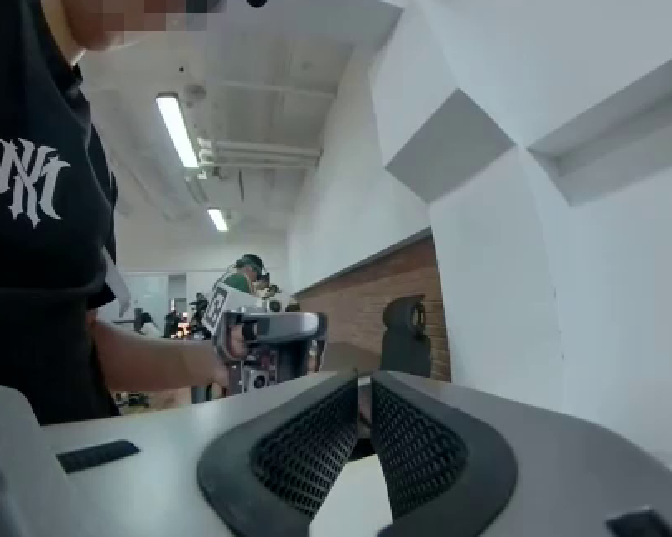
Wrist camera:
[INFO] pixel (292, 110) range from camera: 7 feet
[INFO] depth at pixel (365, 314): 6 feet
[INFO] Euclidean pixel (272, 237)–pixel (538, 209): 16 feet
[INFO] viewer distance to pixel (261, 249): 16 feet
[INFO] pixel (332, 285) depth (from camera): 9 feet
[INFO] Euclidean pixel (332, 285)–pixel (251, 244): 10 feet
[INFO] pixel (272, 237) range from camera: 17 feet
